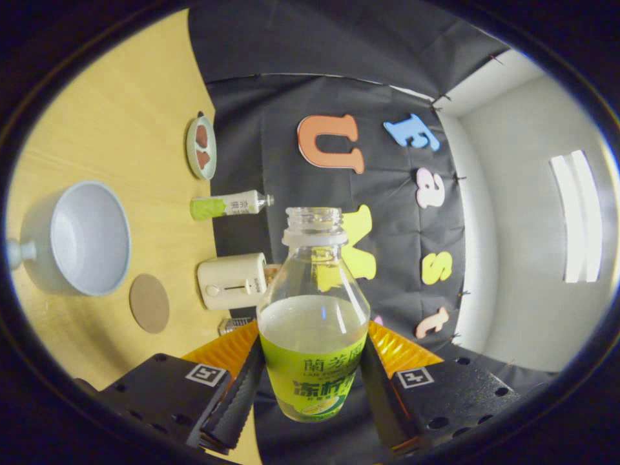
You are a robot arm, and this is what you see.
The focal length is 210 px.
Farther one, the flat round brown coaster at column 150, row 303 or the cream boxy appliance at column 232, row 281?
The cream boxy appliance

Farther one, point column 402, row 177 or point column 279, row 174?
Point column 402, row 177

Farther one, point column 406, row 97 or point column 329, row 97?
Point column 406, row 97

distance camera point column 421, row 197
~922 mm

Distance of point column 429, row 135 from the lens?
~944 mm

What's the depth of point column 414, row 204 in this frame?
~908 mm

